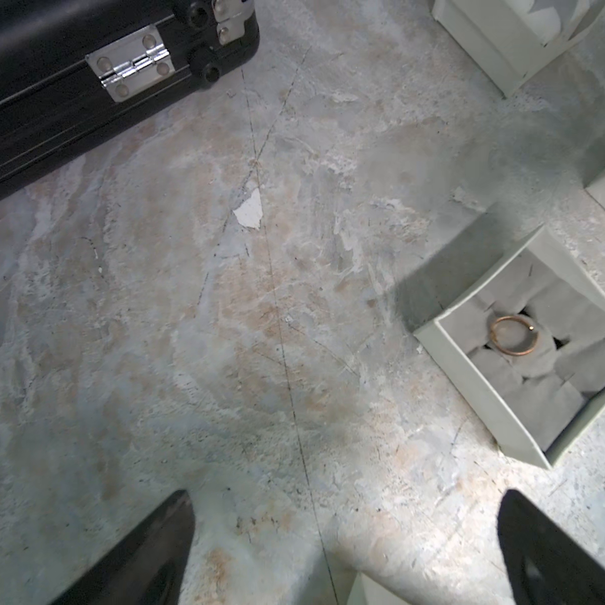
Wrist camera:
Tool tip moves 10 centimetres along its heading. Still short of the white box at (518, 444) afterwards?
no
gripper axis vs the white box at (518, 444): inside 4.1 centimetres?
no
